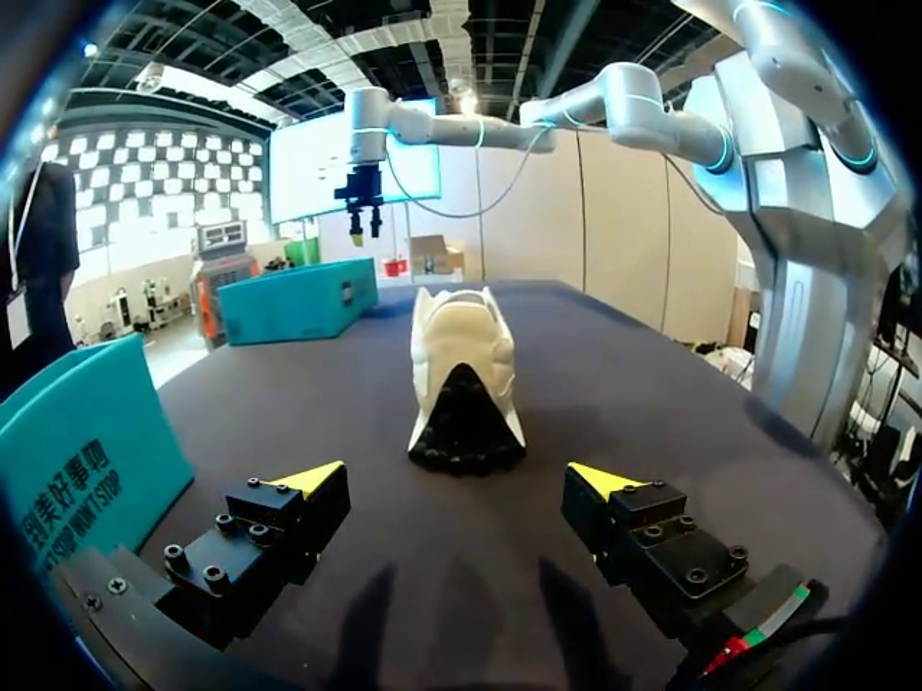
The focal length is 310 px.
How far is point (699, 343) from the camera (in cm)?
224.8
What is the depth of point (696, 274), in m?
2.02
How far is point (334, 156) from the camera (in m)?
1.38
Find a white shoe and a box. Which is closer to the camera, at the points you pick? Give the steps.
White shoe: at (463, 346), depth ≈ 19.8 cm
Box: at (306, 303), depth ≈ 54.5 cm
Depths: 19.8 < 54.5
Closer to the camera: white shoe
